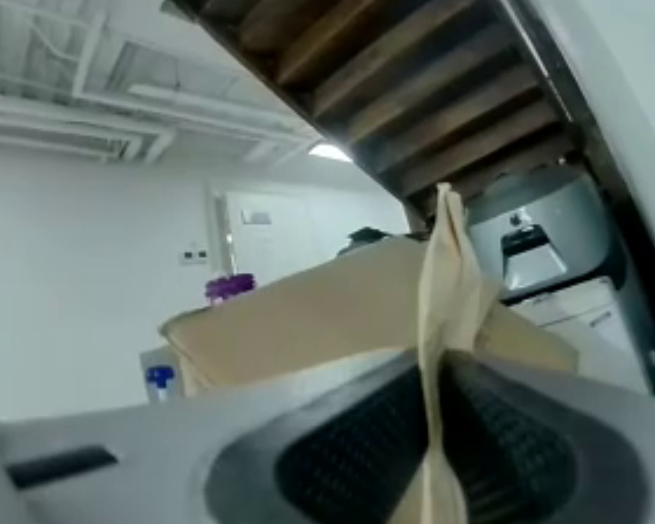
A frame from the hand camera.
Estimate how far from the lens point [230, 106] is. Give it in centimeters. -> roughly 232.6 centimeters
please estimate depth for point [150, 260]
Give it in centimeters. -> roughly 257.3 centimeters
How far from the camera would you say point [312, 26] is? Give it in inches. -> roughly 62.4 inches
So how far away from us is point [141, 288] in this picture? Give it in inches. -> roughly 98.3 inches
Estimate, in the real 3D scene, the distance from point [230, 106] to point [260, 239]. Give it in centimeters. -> roughly 114.3 centimeters
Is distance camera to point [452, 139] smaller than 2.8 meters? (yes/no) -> yes
